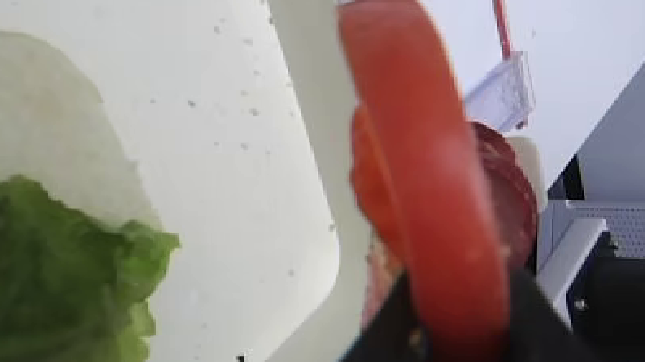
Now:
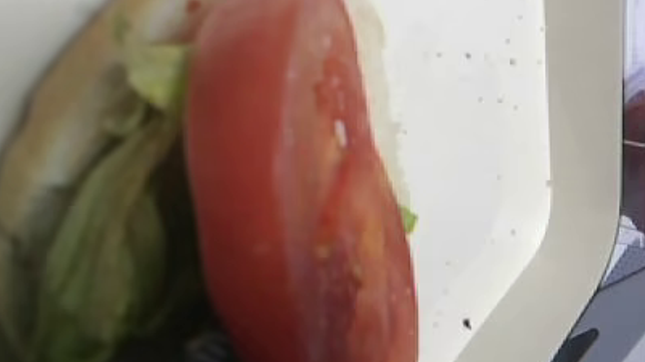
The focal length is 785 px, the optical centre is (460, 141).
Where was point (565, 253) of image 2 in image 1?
[355, 291]
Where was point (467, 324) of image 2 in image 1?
[241, 360]
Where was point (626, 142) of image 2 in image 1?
hidden
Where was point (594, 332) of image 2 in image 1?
out of view
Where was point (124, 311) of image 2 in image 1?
out of view
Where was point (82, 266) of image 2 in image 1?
out of view
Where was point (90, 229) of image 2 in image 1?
out of view
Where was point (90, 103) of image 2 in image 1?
out of view
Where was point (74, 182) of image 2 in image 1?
out of view
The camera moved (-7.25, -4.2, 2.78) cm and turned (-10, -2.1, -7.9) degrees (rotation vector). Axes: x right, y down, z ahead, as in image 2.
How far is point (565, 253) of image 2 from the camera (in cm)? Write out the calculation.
Same point in image 1: (355, 291)
Lens distortion: small
Without the rotation = (355, 291) rotated by (10, 2.1, 7.9) degrees = (376, 139)
Shift in x = 376 − 565 = -189 px
Pixels from centre = 376 − 460 = -84 px
Depth = (focal length × move right − pixels from centre × move ahead) / shift = (785 × (-7.25) − (-84) × 2.78) / (-189) = (-5691.25 − (-233.52)) / (-189) = -5457.73 / (-189) = 28.9 cm
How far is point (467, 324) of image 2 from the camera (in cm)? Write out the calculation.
Same point in image 1: (241, 360)
Lens distortion: small
Without the rotation = (241, 360) rotated by (10, 2.1, 7.9) degrees = (260, 188)
Shift in x = 260 − 467 = -207 px
Pixels from centre = 260 − 460 = -200 px
Depth = (focal length × move right − pixels from centre × move ahead) / shift = (785 × (-7.25) − (-200) × 2.78) / (-207) = (-5691.25 − (-556)) / (-207) = -5135.25 / (-207) = 24.8 cm
